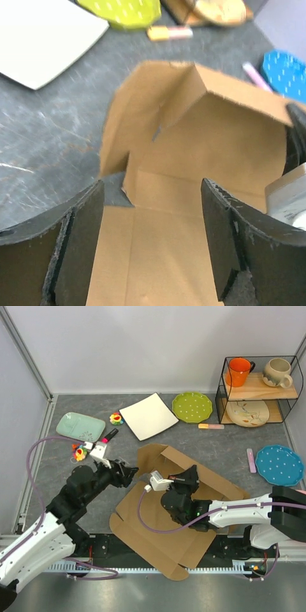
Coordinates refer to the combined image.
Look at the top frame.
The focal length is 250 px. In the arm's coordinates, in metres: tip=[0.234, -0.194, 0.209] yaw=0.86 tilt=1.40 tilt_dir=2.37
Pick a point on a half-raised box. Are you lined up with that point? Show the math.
Half-raised box: pixel (203, 146)
Spot straight below the gripper: (99, 242)
Gap right in the picture ~ 0.121 m
Gap up in the picture ~ 0.124 m
Picture right, in the arm's axes = (cos(yaw), sin(yaw)) = (cos(0.86), sin(0.86)) = (0.652, 0.758)
Picture up, in the arm's axes = (-sin(yaw), cos(yaw)) = (-0.758, 0.652)
Move = gap right * picture right + gap up * picture up = 0.121 * (0.652, 0.758) + 0.124 * (-0.758, 0.652) = (-0.015, 0.173) m
Goal = tip + move = (0.234, -0.194) + (-0.015, 0.173) = (0.219, -0.021) m
Length of the move = sqrt((-0.015)**2 + 0.173**2) = 0.174 m
Lined up (within 0.02 m)? 0.174 >= 0.02, so no
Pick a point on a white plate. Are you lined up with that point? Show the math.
White plate: pixel (18, 38)
Spot straight below the gripper: (99, 242)
Gap right in the picture ~ -0.161 m
Gap up in the picture ~ 0.291 m
Picture right, in the arm's axes = (cos(yaw), sin(yaw)) = (cos(0.86), sin(0.86)) = (0.652, 0.758)
Picture up, in the arm's axes = (-sin(yaw), cos(yaw)) = (-0.758, 0.652)
Move = gap right * picture right + gap up * picture up = -0.161 * (0.652, 0.758) + 0.291 * (-0.758, 0.652) = (-0.326, 0.068) m
Goal = tip + move = (0.234, -0.194) + (-0.326, 0.068) = (-0.092, -0.126) m
Length of the move = sqrt((-0.326)**2 + 0.068**2) = 0.333 m
Lined up (within 0.02 m)? 0.333 >= 0.02, so no
